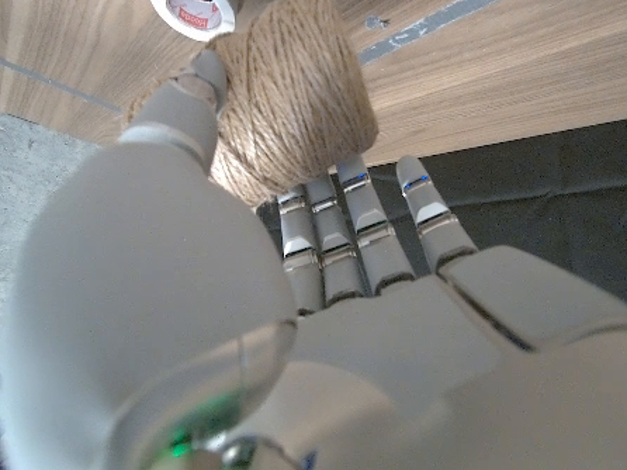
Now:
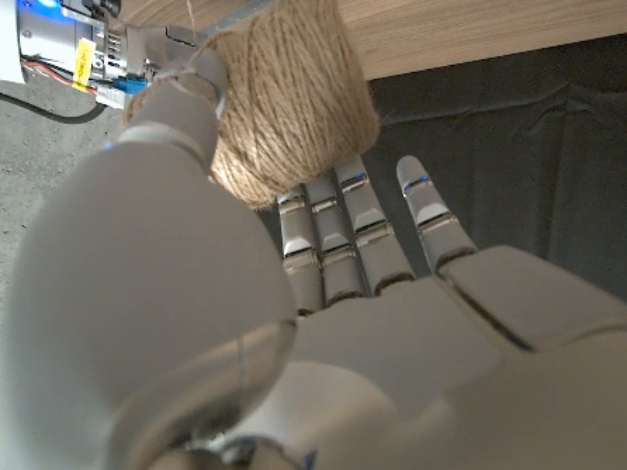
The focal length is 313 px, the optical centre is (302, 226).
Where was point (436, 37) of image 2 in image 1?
[502, 112]
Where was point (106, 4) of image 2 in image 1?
moved
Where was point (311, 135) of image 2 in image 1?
moved
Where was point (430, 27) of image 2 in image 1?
[497, 102]
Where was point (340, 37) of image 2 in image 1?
moved
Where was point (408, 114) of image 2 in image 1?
[468, 196]
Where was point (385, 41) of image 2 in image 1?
[438, 120]
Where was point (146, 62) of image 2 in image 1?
hidden
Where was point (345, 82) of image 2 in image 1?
moved
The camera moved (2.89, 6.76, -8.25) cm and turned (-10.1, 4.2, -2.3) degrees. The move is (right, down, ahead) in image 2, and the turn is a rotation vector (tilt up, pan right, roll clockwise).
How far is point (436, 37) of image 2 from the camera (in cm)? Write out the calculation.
Same point in image 1: (502, 112)
Lens distortion: small, but non-square pixels can throw off triangulation
Depth ≈ 45.9 cm
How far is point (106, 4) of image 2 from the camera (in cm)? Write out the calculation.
Same point in image 1: it moved, so can't triangulate
Depth ≈ 24.1 cm
